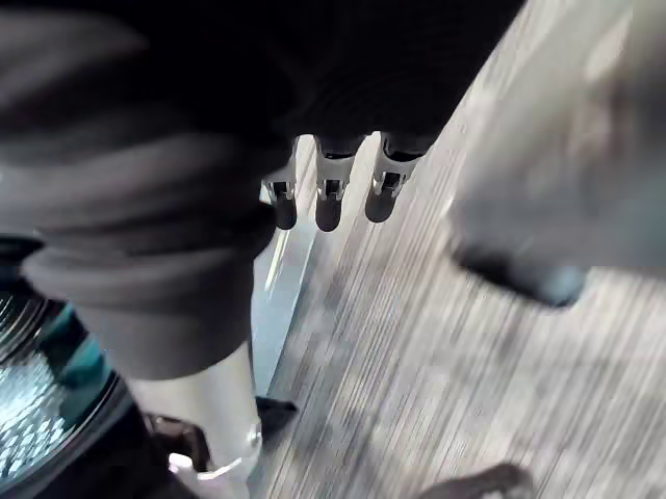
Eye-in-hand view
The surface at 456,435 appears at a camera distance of 489mm.
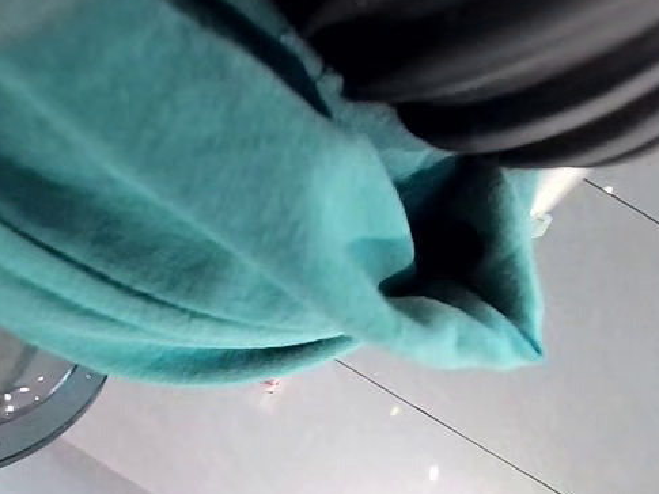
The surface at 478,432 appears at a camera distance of 912mm.
